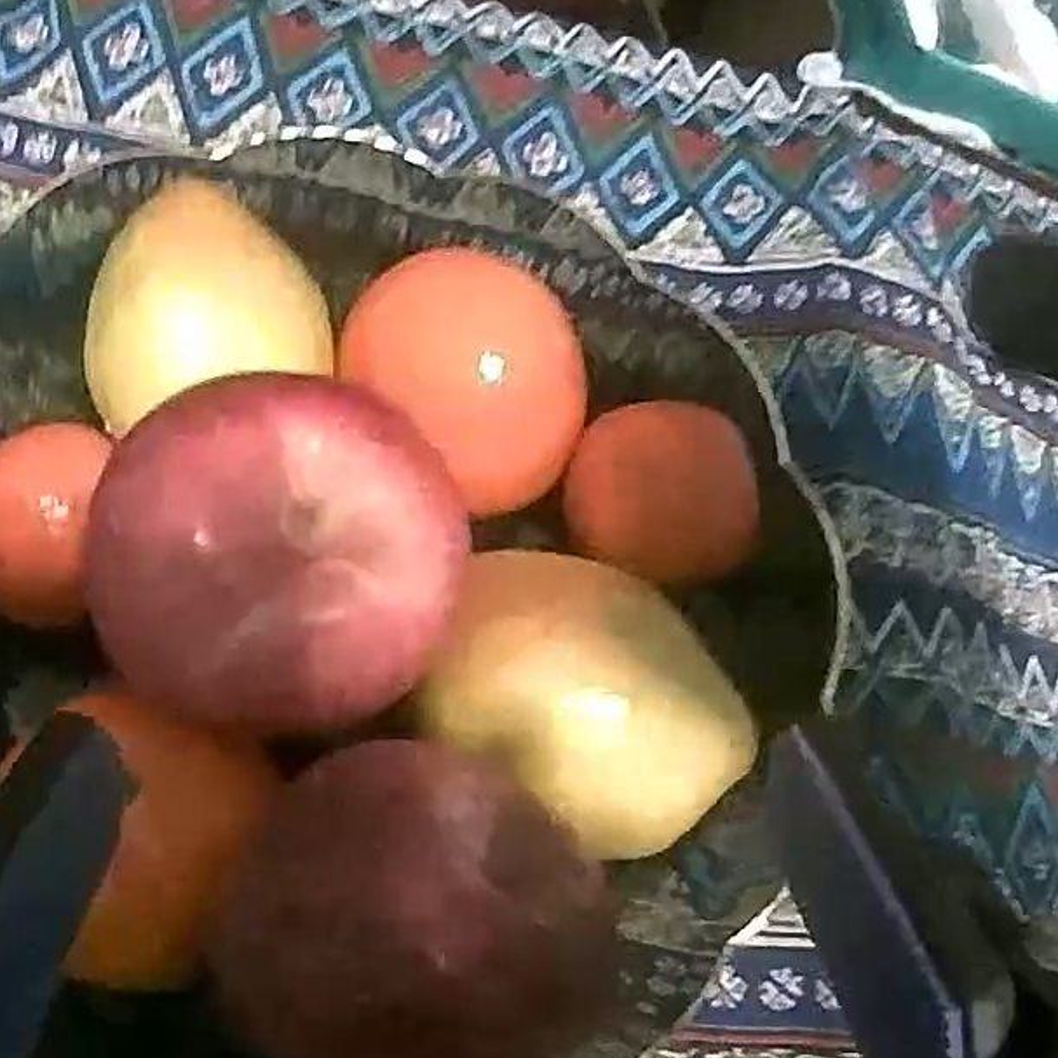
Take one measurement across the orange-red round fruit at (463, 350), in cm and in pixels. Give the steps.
Actual size ≈ 6.1 cm
Opposite edges: (386, 270), (567, 458)
Apparent size = √((567 − 386)² + (458 − 270)²) = 261 px
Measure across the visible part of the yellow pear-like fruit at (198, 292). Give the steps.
Actual size ≈ 5.2 cm
Opposite edges: (86, 325), (300, 263)
Apparent size = √((300 − 86)² + (325 − 263)²) = 223 px
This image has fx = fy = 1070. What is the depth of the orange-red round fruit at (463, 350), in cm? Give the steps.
Distance = focal length × actual size / apparent size = 1070 × 6.1 / 261 = 25.0 cm
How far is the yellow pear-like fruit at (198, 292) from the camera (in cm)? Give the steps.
Distance = focal length × actual size / apparent size = 1070 × 5.2 / 223 = 25.0 cm
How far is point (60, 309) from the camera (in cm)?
27.1
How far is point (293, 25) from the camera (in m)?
0.338
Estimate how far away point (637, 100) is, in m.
0.356
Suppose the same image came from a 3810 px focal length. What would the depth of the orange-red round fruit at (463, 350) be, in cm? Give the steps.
Distance = focal length × actual size / apparent size = 3810 × 6.1 / 261 = 89.0 cm
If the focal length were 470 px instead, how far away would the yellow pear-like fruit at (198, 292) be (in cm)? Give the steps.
Distance = focal length × actual size / apparent size = 470 × 5.2 / 223 = 11.0 cm
